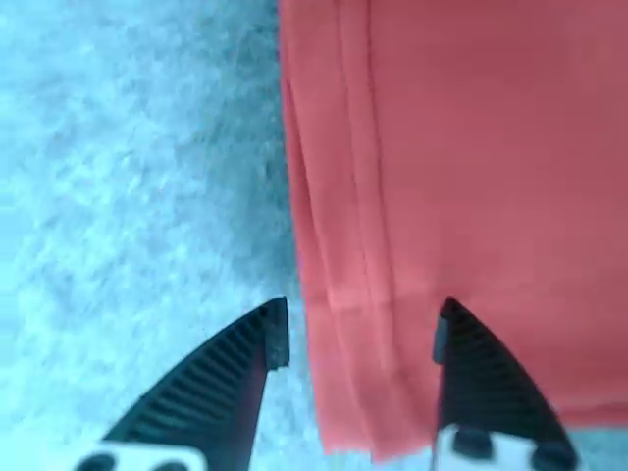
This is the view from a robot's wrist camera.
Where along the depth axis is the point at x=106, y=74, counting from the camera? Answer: I'd say 10.5 cm.
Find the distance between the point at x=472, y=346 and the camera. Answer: Around 10.2 cm.
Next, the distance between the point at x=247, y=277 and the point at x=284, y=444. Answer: Around 7.0 cm, point to point.
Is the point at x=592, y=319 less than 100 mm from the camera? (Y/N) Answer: N.
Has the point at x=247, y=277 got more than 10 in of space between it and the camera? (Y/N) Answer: N.
